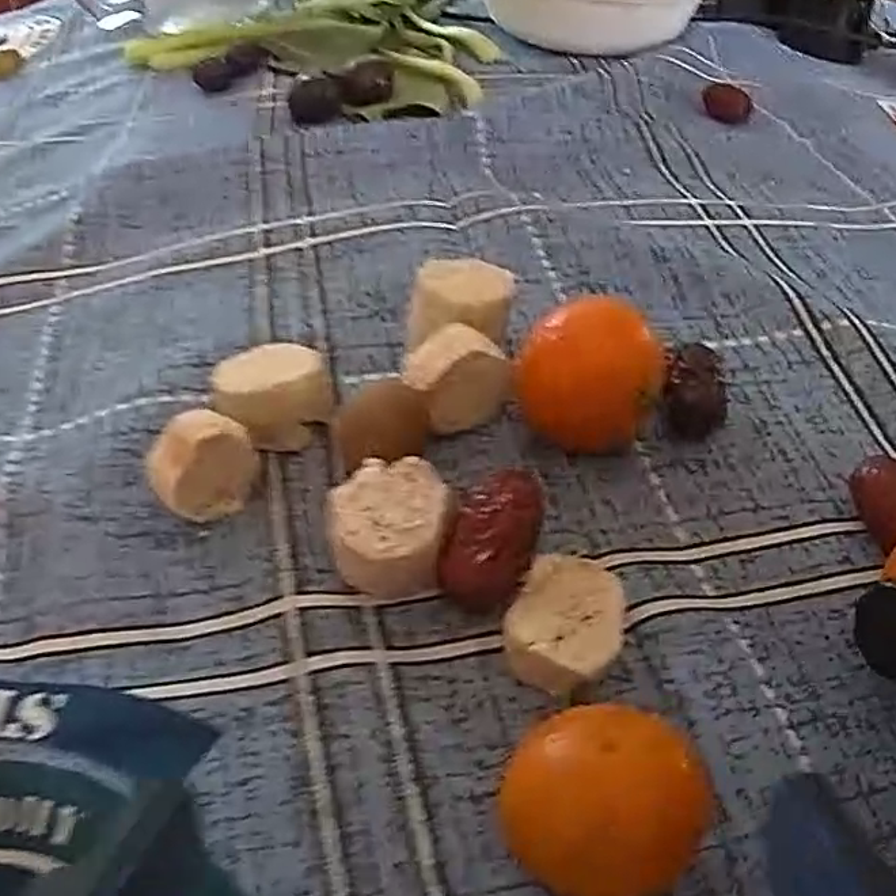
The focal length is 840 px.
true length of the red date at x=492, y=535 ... 29 mm.
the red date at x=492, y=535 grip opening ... 18 mm.
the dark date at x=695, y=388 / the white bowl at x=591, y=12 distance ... 280 mm.
